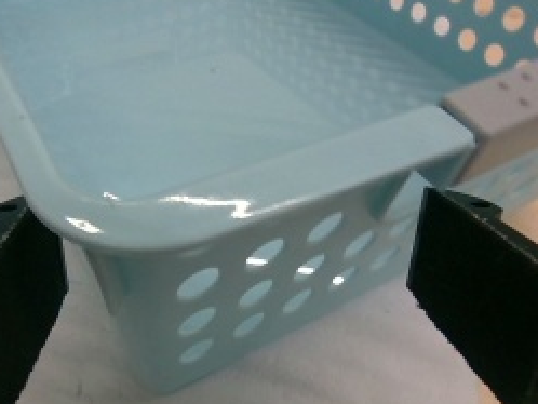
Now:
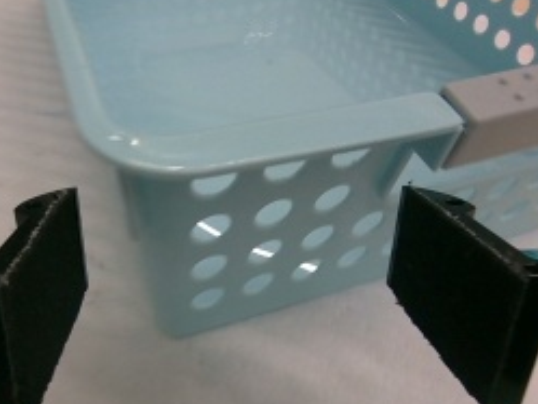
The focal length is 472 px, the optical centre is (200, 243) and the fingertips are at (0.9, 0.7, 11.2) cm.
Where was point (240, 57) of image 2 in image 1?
[179, 66]
